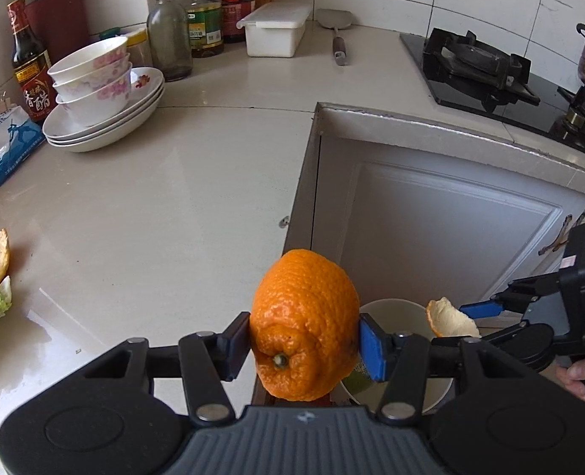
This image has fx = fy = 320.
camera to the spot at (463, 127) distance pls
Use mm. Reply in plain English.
As far as I can tell, the spot at (463, 127) is 379 mm from the camera.

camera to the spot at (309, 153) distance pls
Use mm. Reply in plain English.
As far as I can tell, the spot at (309, 153) is 341 mm from the camera.

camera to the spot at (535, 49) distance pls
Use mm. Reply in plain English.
As far as I can tell, the spot at (535, 49) is 614 mm from the camera.

